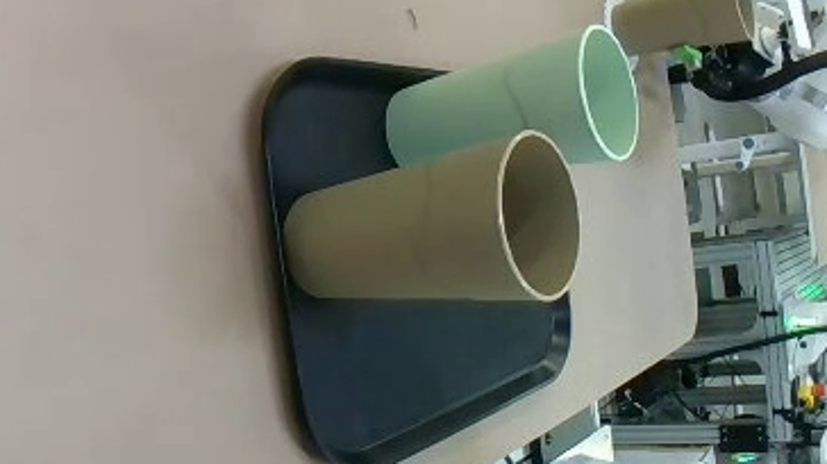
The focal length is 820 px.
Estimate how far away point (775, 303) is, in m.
2.288
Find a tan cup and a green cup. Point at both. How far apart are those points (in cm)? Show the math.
Tan cup: pixel (475, 221), depth ≈ 38.7 cm
Green cup: pixel (566, 89), depth ≈ 47.7 cm
Gap across the image ≈ 9.6 cm
Depth gap = 47.7 − 38.7 = 9.0 cm
Distance = √(gap across the image² + depth gap²) = √(9.6² + 9.0²) = 13.2 cm
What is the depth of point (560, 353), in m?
0.733
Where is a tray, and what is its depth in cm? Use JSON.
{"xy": [389, 374], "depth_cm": 54.8}
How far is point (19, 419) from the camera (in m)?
0.328
